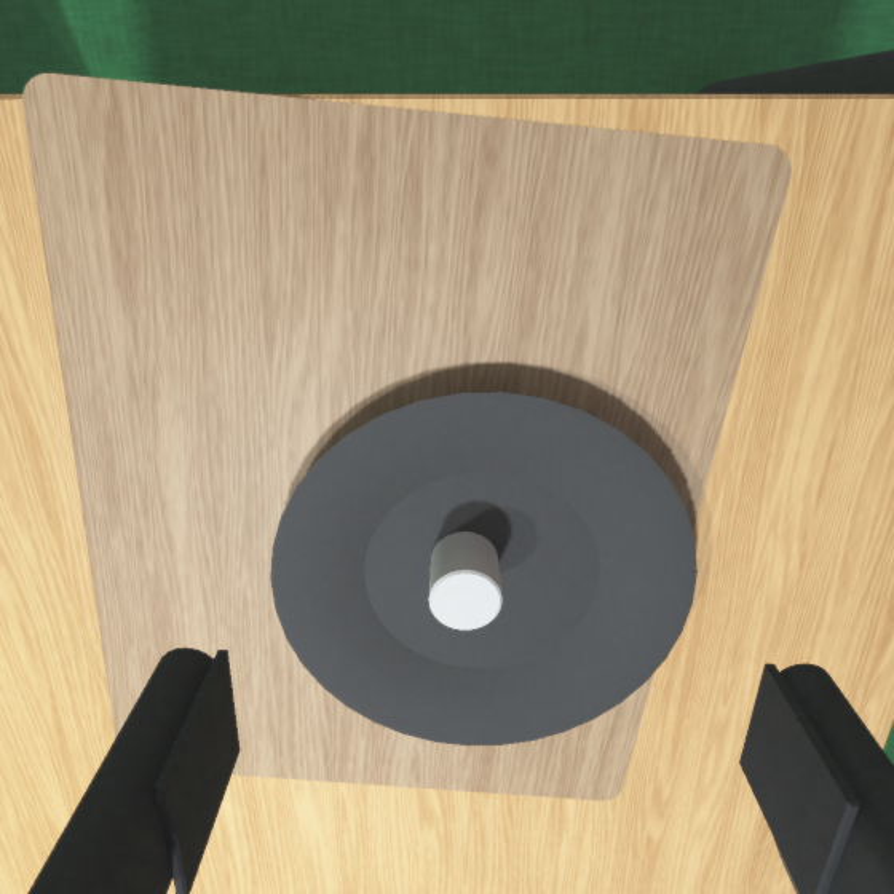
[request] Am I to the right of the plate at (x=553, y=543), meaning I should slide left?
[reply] No
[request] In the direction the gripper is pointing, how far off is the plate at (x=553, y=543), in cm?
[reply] 21.9
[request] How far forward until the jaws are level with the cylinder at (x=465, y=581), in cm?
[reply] 18.2
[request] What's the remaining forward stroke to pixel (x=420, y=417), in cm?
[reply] 20.6
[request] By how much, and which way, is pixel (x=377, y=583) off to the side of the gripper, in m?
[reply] left 0.048
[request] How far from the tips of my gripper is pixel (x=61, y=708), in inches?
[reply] 15.7
